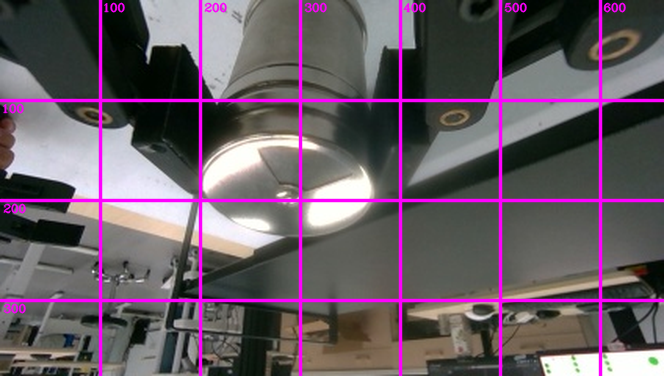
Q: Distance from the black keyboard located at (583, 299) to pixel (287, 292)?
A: approximately 48.9 inches
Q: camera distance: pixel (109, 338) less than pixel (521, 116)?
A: no
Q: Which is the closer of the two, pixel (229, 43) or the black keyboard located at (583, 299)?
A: pixel (229, 43)
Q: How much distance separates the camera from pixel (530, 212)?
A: approximately 6.8 inches
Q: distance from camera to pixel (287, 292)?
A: approximately 12.9 inches
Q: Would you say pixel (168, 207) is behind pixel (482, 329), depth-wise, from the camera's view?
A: no
